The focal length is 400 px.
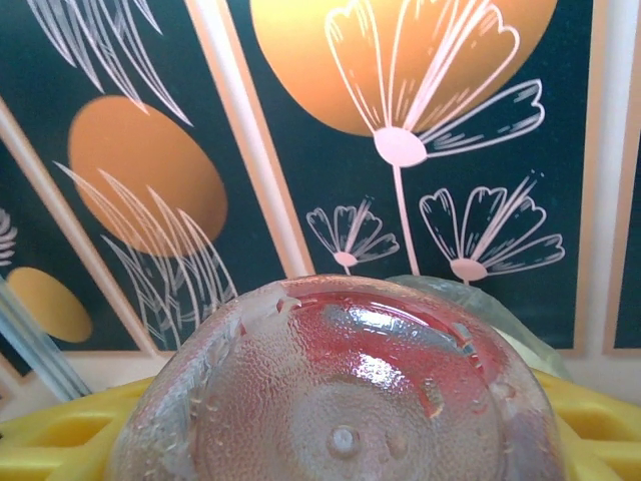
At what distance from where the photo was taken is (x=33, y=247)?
65.0cm

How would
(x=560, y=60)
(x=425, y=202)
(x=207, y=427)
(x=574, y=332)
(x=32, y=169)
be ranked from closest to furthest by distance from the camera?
1. (x=207, y=427)
2. (x=560, y=60)
3. (x=425, y=202)
4. (x=574, y=332)
5. (x=32, y=169)

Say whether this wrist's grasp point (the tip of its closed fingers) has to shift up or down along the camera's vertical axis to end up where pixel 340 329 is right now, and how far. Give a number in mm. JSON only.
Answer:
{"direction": "up", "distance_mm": 18}

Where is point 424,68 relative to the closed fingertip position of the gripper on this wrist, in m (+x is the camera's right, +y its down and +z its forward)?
(0.095, -0.199, 0.275)

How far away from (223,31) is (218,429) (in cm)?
41.7

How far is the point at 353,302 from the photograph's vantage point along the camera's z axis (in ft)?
0.26

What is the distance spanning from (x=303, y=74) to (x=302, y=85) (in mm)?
11

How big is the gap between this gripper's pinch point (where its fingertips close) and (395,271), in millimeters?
415

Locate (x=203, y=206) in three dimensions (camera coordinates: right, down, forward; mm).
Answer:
(-153, -50, 519)

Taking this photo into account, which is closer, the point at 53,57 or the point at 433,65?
the point at 433,65

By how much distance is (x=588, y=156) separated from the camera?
373mm

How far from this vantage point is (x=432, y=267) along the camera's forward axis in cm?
48.2

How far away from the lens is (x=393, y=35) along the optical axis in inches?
14.16

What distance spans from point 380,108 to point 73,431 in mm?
384

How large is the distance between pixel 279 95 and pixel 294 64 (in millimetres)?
36

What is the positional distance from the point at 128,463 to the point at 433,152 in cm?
39.6

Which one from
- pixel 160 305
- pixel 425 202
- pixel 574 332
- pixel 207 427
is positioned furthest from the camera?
pixel 160 305

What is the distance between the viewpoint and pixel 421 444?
0.07 metres

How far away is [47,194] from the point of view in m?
0.58

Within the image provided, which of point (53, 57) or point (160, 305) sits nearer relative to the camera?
point (53, 57)

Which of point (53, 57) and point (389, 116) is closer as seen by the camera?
point (389, 116)

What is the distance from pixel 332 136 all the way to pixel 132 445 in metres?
0.39

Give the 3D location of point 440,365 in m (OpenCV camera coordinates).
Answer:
(0.022, 0.022, 0.071)

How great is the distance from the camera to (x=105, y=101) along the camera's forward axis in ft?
1.54

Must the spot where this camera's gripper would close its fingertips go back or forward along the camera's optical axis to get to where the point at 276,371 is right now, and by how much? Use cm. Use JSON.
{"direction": "back", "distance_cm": 2.1}

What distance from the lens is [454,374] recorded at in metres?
0.07

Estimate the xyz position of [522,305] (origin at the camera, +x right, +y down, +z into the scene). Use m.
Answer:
(0.246, 0.073, 0.478)
